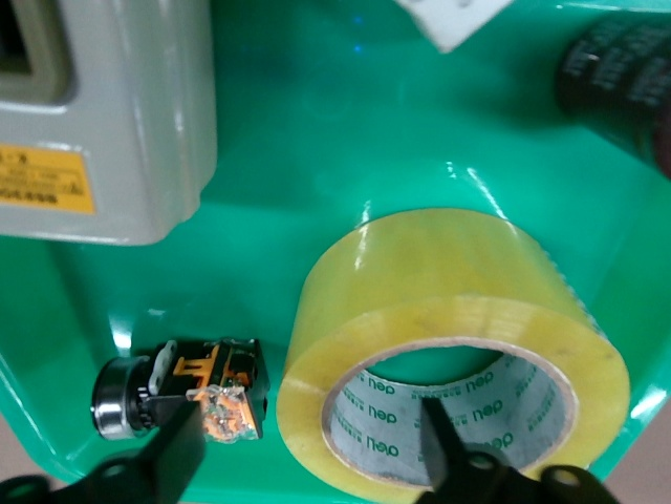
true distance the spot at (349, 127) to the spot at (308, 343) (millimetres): 68
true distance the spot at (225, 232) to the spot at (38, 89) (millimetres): 81
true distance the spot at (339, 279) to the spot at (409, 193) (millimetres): 39
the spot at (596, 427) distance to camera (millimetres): 129
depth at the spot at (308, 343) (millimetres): 118
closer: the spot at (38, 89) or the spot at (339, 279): spot at (38, 89)
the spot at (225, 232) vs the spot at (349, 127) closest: spot at (349, 127)
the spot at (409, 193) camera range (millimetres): 140
